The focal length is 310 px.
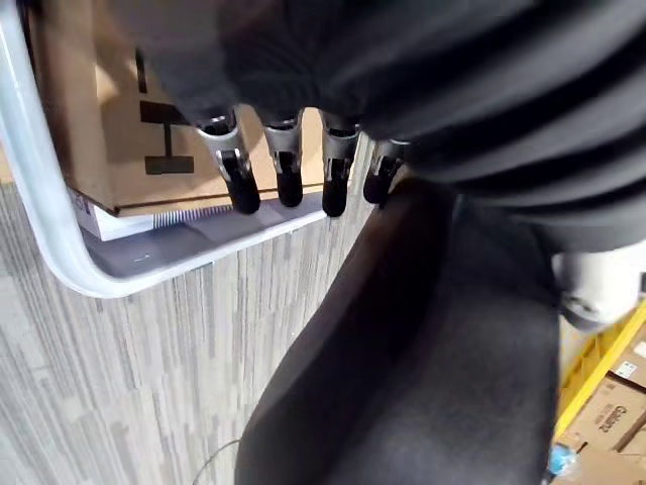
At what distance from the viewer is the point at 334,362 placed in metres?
0.093

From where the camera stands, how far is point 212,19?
60 millimetres

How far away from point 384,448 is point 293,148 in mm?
109

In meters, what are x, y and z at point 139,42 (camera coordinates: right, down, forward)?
(-0.043, -0.049, 0.070)

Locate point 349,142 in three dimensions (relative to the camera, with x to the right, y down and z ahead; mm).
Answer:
(7, -44, 118)

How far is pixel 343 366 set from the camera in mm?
92

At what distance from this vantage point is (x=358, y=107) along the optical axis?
0.226 ft

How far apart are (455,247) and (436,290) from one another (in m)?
0.016

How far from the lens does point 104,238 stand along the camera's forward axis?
28.8 centimetres

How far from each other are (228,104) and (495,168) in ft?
0.234

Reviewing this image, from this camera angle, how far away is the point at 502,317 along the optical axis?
9.3 centimetres

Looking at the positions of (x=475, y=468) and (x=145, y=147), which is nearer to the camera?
(x=475, y=468)

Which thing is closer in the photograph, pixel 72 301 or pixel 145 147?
pixel 145 147

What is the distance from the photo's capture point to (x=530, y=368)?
0.087m

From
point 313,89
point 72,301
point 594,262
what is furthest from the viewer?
point 72,301

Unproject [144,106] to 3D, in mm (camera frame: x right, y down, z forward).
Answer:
(-124, -103, 210)

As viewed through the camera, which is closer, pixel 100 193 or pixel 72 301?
pixel 100 193

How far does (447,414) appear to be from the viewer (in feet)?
0.266

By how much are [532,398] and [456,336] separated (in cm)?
2.3

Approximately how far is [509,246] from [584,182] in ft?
0.127

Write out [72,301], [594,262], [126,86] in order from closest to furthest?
[594,262] → [126,86] → [72,301]

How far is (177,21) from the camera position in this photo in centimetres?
6.2
